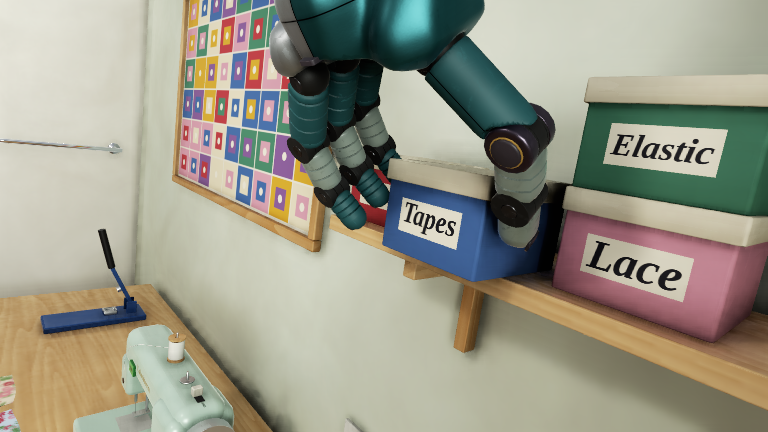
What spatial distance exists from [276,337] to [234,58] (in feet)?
2.509

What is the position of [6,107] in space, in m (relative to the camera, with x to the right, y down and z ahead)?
(-1.439, -0.414, 1.695)

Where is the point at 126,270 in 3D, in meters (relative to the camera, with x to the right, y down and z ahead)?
(-1.212, 0.257, 2.093)

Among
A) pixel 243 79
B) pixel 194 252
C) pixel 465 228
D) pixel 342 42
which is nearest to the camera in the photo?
pixel 342 42

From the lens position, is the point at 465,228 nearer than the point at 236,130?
Yes

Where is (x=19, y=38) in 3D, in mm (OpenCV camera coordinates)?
(-1375, -670, 1678)

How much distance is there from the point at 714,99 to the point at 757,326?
0.195 meters

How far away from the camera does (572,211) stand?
374 mm

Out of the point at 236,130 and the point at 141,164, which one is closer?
the point at 236,130

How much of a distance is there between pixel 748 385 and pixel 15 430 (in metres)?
1.253

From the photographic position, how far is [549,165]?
1.817 ft

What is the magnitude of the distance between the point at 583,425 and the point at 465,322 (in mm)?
183

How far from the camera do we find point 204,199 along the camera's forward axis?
143.6 cm

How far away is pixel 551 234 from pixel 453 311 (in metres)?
0.272

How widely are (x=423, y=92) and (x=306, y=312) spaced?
541 mm

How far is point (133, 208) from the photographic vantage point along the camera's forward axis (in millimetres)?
2056

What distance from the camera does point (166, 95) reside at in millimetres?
1737

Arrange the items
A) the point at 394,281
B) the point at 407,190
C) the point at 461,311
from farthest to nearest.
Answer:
the point at 394,281
the point at 461,311
the point at 407,190

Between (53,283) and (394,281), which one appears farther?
(53,283)

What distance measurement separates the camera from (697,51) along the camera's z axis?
1.437 ft

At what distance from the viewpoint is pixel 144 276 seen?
1991 mm

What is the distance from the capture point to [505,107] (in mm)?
275

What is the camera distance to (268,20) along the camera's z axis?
3.561ft
